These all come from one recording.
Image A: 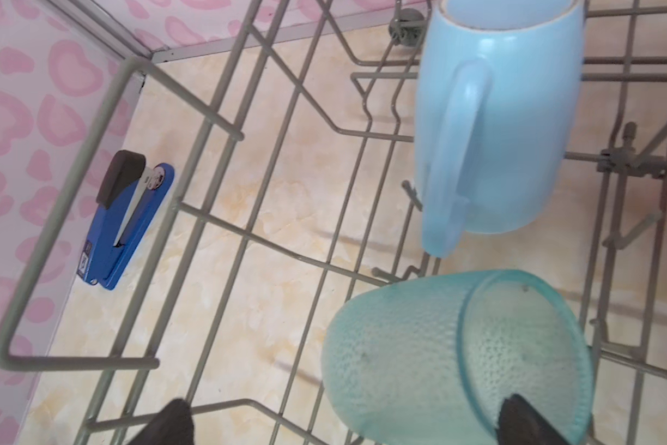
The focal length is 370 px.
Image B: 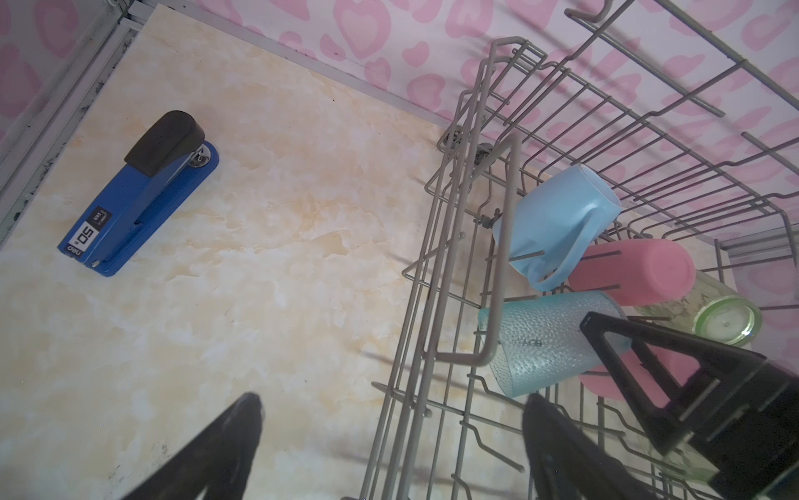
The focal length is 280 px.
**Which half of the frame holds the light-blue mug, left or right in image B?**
right

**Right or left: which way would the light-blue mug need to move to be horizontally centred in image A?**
left

